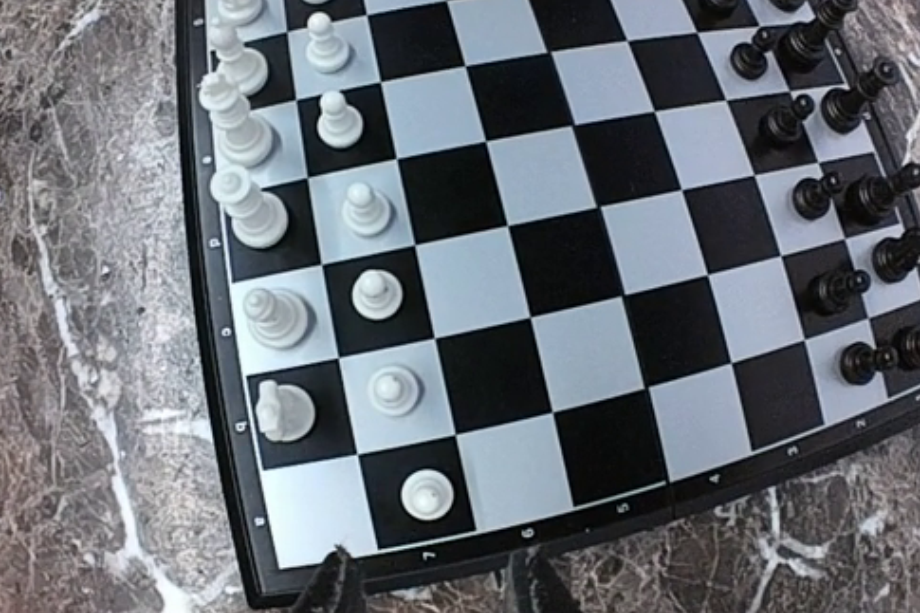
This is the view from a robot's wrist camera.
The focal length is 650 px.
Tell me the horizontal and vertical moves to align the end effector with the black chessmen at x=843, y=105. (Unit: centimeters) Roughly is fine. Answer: 16 right and 5 up
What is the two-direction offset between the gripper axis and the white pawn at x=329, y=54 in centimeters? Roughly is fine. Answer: 4 left and 5 up
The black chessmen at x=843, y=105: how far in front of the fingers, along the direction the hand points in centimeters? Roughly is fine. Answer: 16
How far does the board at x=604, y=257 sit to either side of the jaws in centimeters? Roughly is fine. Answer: 6 right
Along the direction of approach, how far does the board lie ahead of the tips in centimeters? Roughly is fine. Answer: 13
